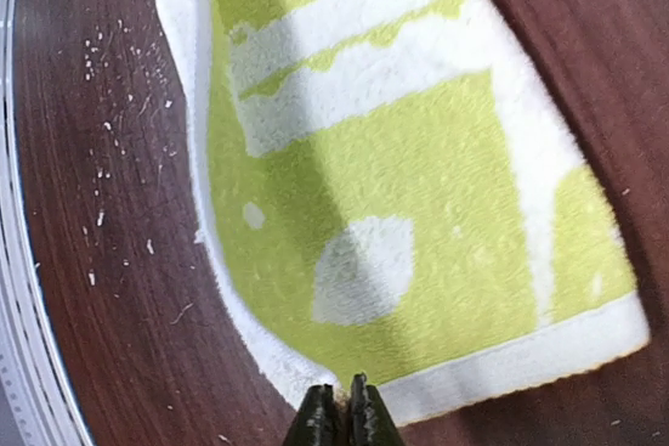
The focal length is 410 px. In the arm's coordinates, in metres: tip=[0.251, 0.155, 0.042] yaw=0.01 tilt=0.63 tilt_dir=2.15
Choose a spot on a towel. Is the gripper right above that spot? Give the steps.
Towel: at (409, 227)
Where the gripper would land: (342, 402)
Gap right in the picture ≈ 0.010 m
Gap up in the picture ≈ 0.043 m
Picture right, in the arm's axes = (cos(yaw), sin(yaw)) = (cos(0.01), sin(0.01)) = (1.000, 0.010)
Picture up, in the arm's axes = (-sin(yaw), cos(yaw)) = (-0.010, 1.000)
Move = gap right * picture right + gap up * picture up = 0.010 * (1.000, 0.010) + 0.043 * (-0.010, 1.000) = (0.010, 0.043) m
New position = tip + move = (0.251, 0.155) + (0.010, 0.043) = (0.261, 0.198) m
Distance to move = sqrt(0.010^2 + 0.043^2) = 0.044 m
Lined up (within 0.02 m)? 0.044 >= 0.02, so no
